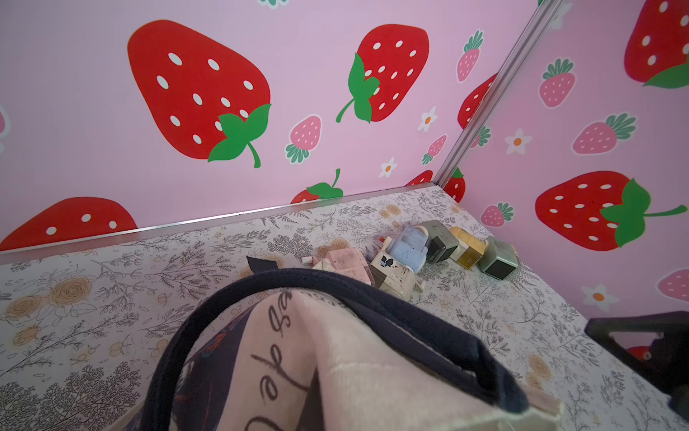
What depth would a depth sensor at the camera report for point [216, 36], in inches? Answer in JSON.
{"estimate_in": 11.4}

Depth-wise, point [487, 162] or point [345, 62]: which comes first? Answer in JSON.
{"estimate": "point [345, 62]"}

Find the real distance, not the image one, between point [345, 62] and point [467, 316]. [inches] Answer in JSON.
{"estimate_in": 18.5}

What is the depth value of point [467, 316], in inches? Answer in JSON.
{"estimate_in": 17.5}

Who is nearer to the camera, point [96, 16] or point [328, 103]? Answer in JSON.
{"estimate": "point [96, 16]"}

For this image, determine the depth of point [427, 177]. [inches] Answer in JSON.
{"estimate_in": 30.2}

How much distance lies between point [96, 16] and point [487, 162], point to point, in inches? Answer in JSON.
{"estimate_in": 32.5}

